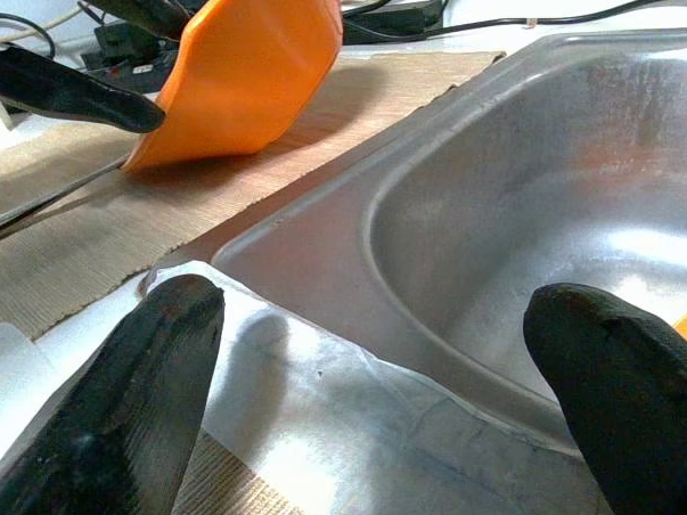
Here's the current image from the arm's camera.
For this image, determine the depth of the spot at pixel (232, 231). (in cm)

Around 19.4cm.

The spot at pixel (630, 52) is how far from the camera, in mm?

Around 338mm.

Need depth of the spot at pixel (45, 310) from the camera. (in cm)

Around 16.7cm.

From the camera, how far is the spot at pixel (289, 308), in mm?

Around 147mm.

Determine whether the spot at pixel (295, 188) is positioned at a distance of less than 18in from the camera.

Yes.

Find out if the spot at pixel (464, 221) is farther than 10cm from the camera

Yes.

